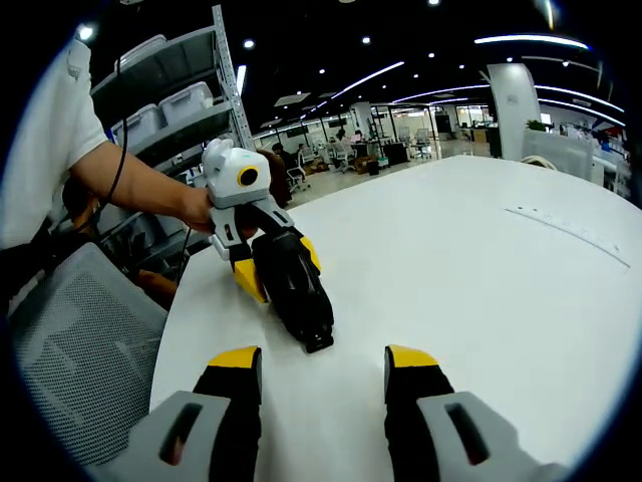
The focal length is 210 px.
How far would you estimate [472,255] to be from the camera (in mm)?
206

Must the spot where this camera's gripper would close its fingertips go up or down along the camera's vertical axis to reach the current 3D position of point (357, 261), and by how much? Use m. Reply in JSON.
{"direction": "up", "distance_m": 0.046}

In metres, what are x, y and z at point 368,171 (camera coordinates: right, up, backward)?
(0.958, 1.686, -4.331)

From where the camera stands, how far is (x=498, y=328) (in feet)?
0.392

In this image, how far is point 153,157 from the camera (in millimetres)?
832

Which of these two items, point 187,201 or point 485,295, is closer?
point 485,295

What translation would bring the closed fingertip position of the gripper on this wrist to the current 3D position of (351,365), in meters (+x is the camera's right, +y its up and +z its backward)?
(0.017, -0.026, -0.018)

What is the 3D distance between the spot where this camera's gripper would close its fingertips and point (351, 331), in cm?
5.2

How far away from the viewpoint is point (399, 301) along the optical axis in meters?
0.187

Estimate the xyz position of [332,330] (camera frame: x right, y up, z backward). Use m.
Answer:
(0.007, -0.073, -0.179)

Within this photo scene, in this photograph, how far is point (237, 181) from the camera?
0.734 feet

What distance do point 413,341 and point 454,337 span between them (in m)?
0.034

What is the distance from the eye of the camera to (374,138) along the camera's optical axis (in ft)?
16.066

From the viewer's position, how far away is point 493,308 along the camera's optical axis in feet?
0.452

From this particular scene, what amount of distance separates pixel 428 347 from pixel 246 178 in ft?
0.820

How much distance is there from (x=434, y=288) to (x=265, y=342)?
0.172 metres

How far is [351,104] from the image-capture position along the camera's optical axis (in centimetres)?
523.1

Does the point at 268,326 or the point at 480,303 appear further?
the point at 268,326

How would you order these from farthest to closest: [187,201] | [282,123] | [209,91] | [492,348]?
[282,123]
[209,91]
[187,201]
[492,348]

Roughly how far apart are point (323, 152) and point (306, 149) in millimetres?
494

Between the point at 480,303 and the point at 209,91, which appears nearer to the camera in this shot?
the point at 480,303

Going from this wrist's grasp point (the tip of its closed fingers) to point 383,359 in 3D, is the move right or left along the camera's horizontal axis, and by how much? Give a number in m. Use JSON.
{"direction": "right", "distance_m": 0.040}

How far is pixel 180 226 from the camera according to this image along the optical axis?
1.035 metres

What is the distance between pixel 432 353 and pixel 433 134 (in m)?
6.514

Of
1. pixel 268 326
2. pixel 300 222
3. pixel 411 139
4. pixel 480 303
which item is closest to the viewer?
pixel 480 303

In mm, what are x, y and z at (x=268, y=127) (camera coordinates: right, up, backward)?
(-1663, 3603, -5389)

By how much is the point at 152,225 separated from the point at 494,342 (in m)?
1.477
